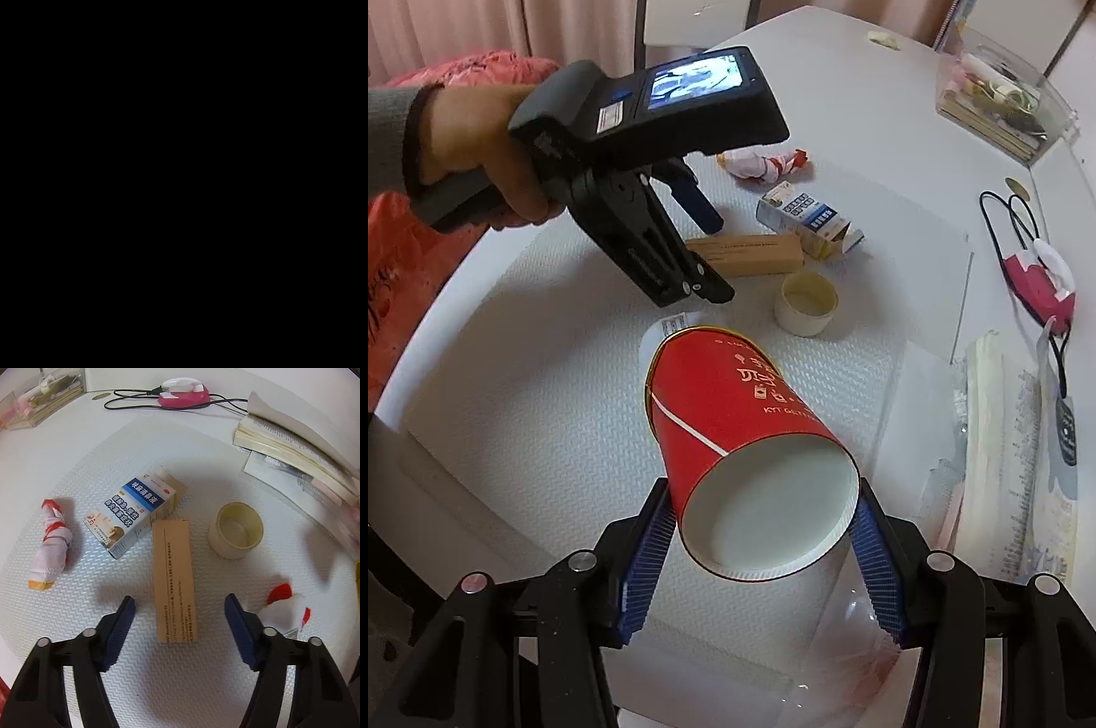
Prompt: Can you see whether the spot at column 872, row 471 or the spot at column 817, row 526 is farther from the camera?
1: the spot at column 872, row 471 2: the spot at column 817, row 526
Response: 1

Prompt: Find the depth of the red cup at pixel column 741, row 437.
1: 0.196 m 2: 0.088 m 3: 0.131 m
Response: 2

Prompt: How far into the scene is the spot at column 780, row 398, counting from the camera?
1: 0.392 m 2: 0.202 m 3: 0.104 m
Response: 3

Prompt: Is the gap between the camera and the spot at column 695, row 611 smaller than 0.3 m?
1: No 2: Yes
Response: 2

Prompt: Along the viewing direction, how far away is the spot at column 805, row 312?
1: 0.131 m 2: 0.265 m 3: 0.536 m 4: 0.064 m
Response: 2

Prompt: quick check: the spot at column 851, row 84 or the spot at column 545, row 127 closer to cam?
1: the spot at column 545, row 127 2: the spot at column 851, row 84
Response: 1

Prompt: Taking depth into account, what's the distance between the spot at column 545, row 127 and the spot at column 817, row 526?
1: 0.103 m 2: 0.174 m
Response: 2

